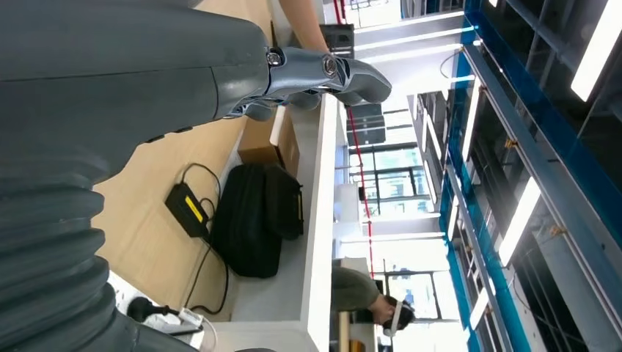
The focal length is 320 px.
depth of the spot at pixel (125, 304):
441 millimetres
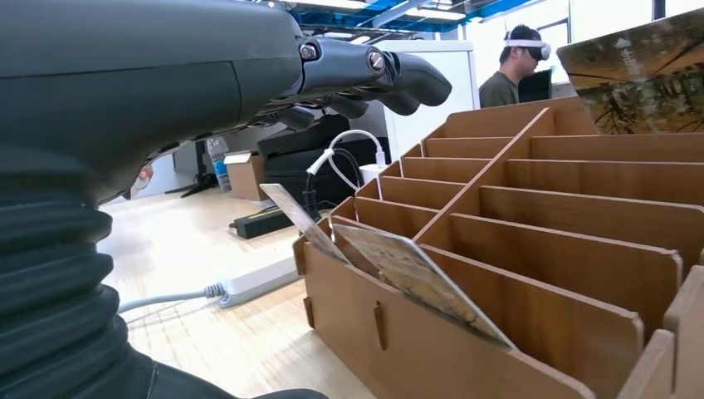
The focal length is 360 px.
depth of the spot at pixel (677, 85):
134 millimetres
